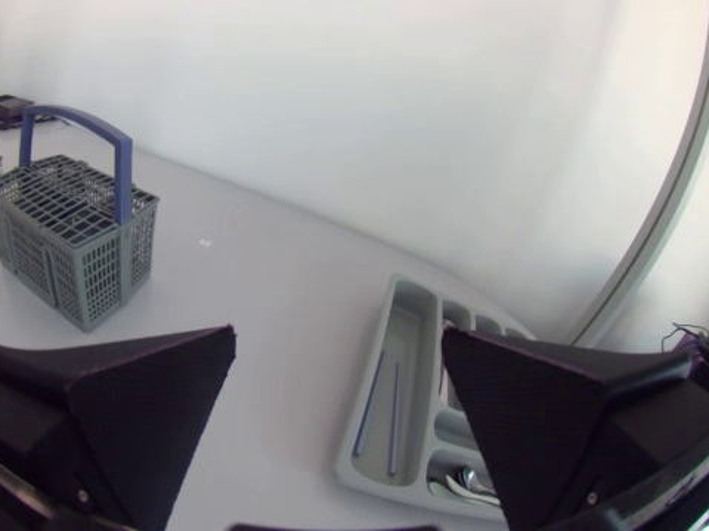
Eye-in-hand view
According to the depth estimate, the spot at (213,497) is 8.6 inches from the camera.
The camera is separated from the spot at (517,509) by 2.2 inches.
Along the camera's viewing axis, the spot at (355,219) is 30.7 inches out.
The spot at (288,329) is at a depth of 17.2 inches.
